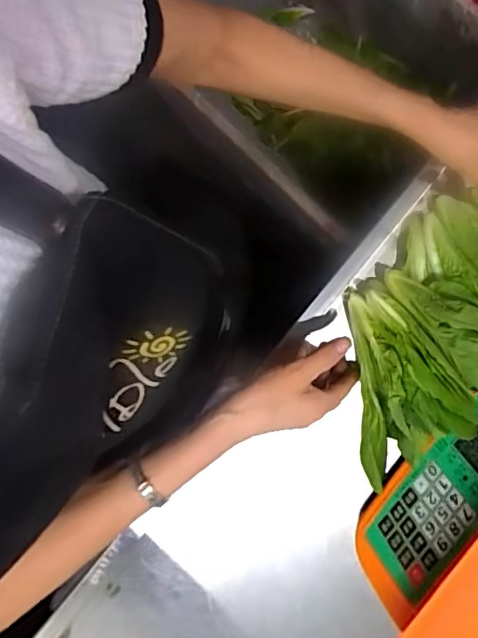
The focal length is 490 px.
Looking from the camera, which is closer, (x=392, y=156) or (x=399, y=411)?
(x=399, y=411)

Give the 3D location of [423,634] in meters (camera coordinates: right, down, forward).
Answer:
(0.158, 0.238, 0.454)

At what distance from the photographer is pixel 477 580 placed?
0.439m

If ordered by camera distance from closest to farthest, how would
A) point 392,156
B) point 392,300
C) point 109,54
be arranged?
point 109,54
point 392,300
point 392,156

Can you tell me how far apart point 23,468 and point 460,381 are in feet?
1.122

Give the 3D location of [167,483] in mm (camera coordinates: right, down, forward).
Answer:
(-43, 111, 450)

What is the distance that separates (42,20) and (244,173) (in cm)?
52.4

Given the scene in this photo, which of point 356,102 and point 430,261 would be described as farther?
point 430,261

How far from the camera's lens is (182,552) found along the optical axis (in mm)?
1899

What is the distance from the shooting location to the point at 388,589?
502mm

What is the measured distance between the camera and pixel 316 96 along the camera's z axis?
383 millimetres

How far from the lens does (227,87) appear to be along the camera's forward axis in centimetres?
39.3

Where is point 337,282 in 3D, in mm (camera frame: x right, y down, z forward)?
(110, -44, 531)

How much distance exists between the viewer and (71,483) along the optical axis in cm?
35.7

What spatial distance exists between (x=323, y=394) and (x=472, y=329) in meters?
0.148

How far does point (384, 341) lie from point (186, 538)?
5.266 ft

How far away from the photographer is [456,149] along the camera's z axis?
394 millimetres

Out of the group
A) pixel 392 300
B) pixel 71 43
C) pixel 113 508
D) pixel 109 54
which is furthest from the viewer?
pixel 392 300

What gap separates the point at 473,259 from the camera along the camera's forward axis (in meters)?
0.473

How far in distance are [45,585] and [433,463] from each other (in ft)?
1.053

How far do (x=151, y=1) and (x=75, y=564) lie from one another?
38.7 centimetres

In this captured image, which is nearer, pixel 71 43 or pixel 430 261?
pixel 71 43

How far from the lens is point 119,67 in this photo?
10.83 inches
